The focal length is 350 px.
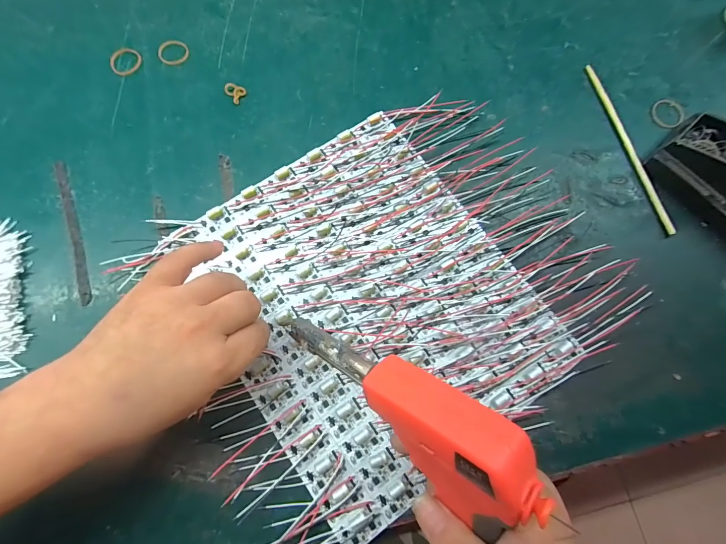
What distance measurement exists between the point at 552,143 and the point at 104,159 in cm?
43.3

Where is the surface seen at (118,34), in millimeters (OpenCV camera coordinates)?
(-255, -248, 360)

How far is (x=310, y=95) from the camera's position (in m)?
0.35

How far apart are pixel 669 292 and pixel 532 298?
12.9 centimetres

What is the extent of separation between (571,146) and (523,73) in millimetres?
96

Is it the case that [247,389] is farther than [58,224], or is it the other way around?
[58,224]

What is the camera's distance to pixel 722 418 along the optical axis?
28.2 cm

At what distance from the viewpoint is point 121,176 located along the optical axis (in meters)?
0.32

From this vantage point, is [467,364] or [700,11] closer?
[467,364]

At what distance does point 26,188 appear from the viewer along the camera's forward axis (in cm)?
31.2

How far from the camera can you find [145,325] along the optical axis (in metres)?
0.20

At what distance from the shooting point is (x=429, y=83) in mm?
358

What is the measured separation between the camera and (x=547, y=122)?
352mm

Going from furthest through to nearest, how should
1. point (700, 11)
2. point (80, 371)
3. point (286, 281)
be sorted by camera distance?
point (700, 11) → point (286, 281) → point (80, 371)

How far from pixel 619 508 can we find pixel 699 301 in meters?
1.02

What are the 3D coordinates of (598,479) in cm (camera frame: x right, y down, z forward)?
(68.2, 60.1, 100.4)

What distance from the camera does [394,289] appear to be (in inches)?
11.73

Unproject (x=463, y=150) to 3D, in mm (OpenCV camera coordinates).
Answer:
(96, -117, 333)

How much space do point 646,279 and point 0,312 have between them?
543mm

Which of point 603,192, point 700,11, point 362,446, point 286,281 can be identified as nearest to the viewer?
point 362,446

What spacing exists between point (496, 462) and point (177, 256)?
217mm

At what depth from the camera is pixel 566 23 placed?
0.39 metres

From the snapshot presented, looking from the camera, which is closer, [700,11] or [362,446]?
[362,446]
